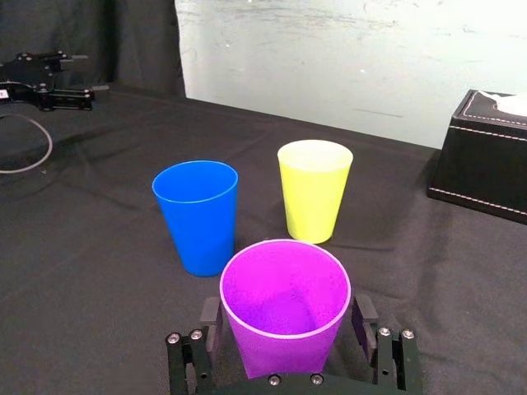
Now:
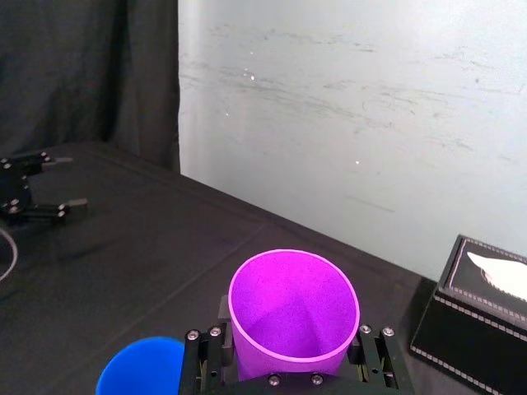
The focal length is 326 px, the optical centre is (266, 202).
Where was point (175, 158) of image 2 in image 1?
[181, 95]
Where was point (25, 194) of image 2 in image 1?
[50, 80]
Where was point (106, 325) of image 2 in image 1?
[143, 197]
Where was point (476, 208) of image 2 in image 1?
hidden
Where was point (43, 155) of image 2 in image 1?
[59, 52]
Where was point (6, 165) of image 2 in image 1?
[28, 58]
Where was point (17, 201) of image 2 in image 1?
[45, 84]
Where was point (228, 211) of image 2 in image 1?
[241, 118]
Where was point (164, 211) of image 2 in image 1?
[179, 123]
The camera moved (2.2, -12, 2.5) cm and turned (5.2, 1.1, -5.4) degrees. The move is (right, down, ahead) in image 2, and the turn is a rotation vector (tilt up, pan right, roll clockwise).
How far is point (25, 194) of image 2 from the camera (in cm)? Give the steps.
In image 1: (50, 80)
Lens distortion: small
Corrected for the turn = (50, 80) rotated by (-5.2, -1.1, 5.4) degrees = (59, 92)
Shift in y = 92 − 194 = -102 px
Pixels from centre = 92 − 202 = -110 px
Depth = (focal length × move down − pixels from centre × move ahead) ÷ shift = (326 × (-12) − (-110) × 2.5) ÷ (-102) = (-3912 − (-275)) ÷ (-102) = -3637 ÷ (-102) = 35.7 cm
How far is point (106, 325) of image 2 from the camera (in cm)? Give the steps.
In image 1: (143, 197)
Lens distortion: small
Corrected for the turn = (143, 197) rotated by (-5.2, -1.1, 5.4) degrees = (135, 215)
Shift in y = 215 − 325 = -110 px
Pixels from centre = 215 − 202 = 13 px
Depth = (focal length × move down − pixels from centre × move ahead) ÷ shift = (326 × (-12) − 13 × 2.5) ÷ (-110) = (-3912 − 32.5) ÷ (-110) = -3944.5 ÷ (-110) = 35.9 cm
